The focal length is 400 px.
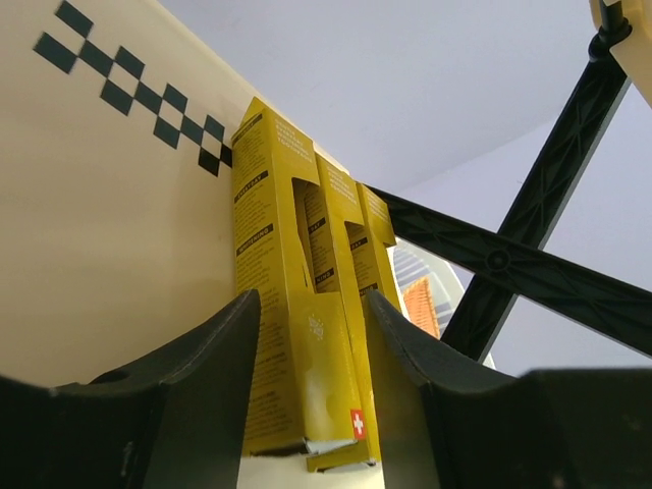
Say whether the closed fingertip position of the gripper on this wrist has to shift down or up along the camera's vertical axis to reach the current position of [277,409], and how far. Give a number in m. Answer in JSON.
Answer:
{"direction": "down", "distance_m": 0.037}

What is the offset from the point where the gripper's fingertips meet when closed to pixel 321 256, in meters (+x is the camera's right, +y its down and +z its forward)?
(0.003, -0.015, 0.046)

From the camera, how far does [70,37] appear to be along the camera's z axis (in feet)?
0.509

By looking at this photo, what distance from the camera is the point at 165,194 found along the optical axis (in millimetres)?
165

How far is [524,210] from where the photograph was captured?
24.0 centimetres

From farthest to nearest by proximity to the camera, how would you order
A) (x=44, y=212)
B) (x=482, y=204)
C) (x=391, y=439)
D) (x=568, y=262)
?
(x=482, y=204) → (x=568, y=262) → (x=44, y=212) → (x=391, y=439)

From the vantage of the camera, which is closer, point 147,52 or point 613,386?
point 613,386

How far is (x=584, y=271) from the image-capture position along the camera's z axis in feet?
0.654

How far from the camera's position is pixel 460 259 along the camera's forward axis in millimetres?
243

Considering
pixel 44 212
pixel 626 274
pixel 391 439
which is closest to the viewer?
pixel 391 439

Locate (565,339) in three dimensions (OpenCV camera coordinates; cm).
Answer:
(42.1, 16.1, 70.2)

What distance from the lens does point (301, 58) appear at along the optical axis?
0.455 m

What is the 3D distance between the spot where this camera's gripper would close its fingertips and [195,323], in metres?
0.045

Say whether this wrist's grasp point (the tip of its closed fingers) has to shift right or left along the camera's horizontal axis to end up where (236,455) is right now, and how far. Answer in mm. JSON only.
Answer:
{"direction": "left", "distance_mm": 19}

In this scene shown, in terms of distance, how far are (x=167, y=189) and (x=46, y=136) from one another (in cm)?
4.6

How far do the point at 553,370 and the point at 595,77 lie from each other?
278mm

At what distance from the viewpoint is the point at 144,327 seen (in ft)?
0.436

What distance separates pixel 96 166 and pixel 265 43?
0.339 m

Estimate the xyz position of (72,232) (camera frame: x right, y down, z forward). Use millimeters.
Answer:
(-82, -5, 127)

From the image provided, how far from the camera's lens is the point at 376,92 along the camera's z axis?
54.7cm

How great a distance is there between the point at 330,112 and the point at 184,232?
0.444m

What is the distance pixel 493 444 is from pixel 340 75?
0.518m

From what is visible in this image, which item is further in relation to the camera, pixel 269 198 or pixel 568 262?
pixel 568 262

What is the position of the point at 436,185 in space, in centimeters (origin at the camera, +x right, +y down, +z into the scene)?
(23.2, -13.6, 85.7)

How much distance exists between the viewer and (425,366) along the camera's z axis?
3.06 inches

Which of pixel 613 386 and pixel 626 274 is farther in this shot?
pixel 626 274

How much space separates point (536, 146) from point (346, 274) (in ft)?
2.349
